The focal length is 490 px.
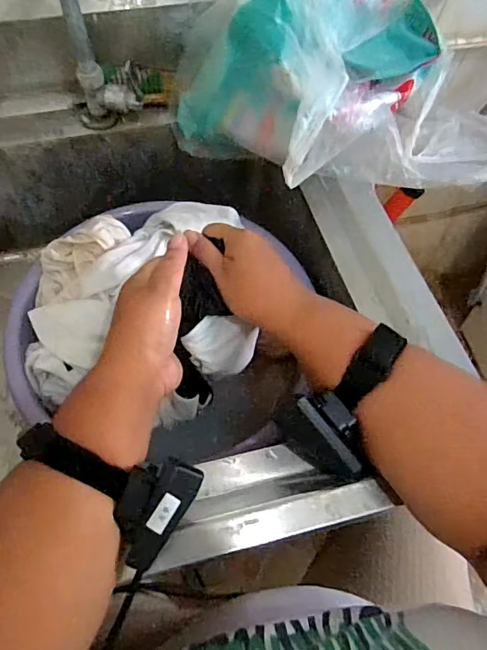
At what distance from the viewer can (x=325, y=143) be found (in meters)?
0.487

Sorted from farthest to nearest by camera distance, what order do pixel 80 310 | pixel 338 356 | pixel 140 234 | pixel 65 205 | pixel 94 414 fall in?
pixel 65 205 → pixel 140 234 → pixel 80 310 → pixel 338 356 → pixel 94 414

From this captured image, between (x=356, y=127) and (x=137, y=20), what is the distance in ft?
0.967

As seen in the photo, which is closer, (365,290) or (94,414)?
(94,414)

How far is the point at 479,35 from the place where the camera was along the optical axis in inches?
29.61

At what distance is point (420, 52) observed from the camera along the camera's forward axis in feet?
1.672

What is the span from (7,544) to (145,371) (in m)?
0.135

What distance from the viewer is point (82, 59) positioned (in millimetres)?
502

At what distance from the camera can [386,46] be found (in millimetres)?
522

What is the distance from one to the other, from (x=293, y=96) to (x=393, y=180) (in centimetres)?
17.2

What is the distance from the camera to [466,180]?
1.738ft

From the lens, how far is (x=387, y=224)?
0.518 m

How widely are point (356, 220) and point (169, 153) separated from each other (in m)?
0.262

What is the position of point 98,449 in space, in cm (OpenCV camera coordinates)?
(-9.6, 8.1, 31.7)

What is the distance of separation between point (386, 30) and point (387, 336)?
354mm

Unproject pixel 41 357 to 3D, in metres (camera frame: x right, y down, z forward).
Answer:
(-0.194, 0.030, 0.453)

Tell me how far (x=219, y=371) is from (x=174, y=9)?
0.427 metres

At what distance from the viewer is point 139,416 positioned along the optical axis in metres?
0.345

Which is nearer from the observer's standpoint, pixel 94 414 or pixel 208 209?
pixel 94 414

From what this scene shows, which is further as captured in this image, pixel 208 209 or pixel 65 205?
pixel 65 205

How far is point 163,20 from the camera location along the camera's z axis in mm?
551

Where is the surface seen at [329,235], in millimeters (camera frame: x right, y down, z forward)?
(89, -95, 520)

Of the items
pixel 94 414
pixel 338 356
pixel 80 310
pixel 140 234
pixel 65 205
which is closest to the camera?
pixel 94 414
